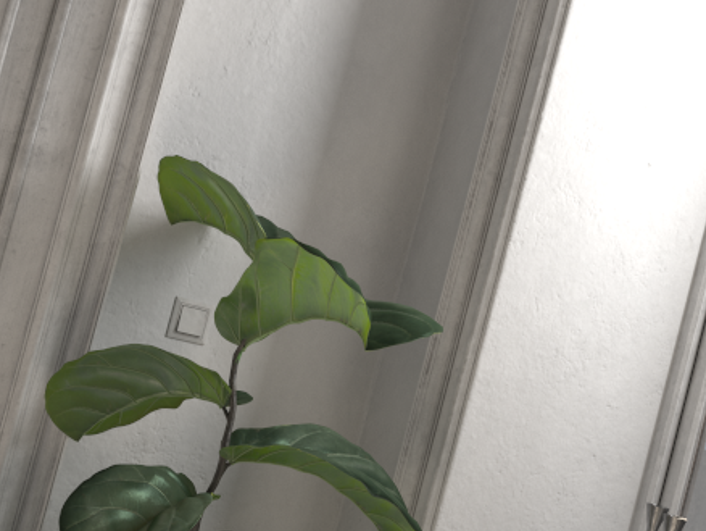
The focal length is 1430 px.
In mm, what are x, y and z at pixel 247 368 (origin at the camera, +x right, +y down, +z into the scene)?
(-208, 205, 2860)

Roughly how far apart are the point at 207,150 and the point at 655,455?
1081 mm

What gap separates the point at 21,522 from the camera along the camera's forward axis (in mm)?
2670

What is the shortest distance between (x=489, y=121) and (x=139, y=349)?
2.63 feet

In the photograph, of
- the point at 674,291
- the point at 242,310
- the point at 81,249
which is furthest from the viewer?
the point at 674,291

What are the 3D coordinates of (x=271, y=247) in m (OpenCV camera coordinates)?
(-0.13, -0.03, 2.30)

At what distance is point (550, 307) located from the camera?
273cm

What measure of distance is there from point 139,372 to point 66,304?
0.80ft

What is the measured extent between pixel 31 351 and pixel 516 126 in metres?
0.99

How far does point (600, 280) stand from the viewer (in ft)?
9.12

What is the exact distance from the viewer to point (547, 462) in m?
2.76

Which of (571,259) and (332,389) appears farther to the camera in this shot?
(332,389)

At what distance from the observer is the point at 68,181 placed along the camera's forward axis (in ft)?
8.75

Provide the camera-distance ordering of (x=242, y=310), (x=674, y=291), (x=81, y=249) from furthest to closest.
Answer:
(x=674, y=291) > (x=81, y=249) > (x=242, y=310)

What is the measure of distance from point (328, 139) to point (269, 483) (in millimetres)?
702

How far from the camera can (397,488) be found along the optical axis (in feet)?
8.54

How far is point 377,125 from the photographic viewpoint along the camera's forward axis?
2.94m

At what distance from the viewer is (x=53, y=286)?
105 inches

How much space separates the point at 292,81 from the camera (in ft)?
9.34

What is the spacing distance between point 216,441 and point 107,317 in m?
0.34

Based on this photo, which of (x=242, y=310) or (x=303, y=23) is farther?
(x=303, y=23)

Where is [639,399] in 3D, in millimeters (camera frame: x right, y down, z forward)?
(578, 271, 2851)

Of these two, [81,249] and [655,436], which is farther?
[655,436]
